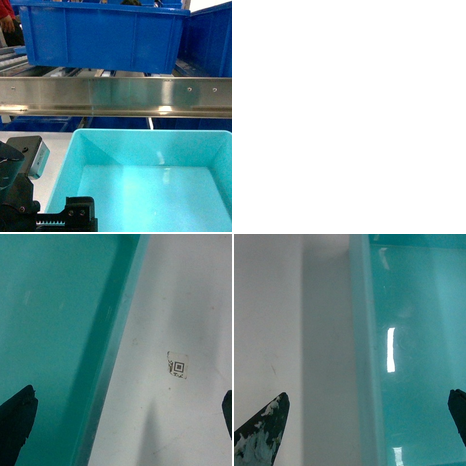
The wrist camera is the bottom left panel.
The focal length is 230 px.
Q1. distance from camera to the small square code tag at (177, 365)?
A1. Close to 18.1 cm.

Q2. Which side would I find the small square code tag at (177, 365) on relative to my fingers, left or right?
A2. Easy: right.

